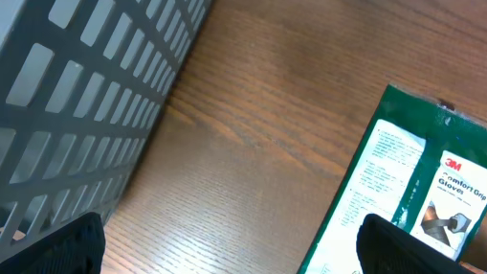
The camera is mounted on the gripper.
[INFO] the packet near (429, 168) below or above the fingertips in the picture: above
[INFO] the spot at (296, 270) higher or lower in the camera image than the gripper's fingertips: lower
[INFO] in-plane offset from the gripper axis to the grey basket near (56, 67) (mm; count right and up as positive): (-72, 35)
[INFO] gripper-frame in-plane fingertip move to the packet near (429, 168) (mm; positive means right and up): (202, -106)
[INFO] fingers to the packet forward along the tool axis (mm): 187
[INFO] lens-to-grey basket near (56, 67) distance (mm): 132
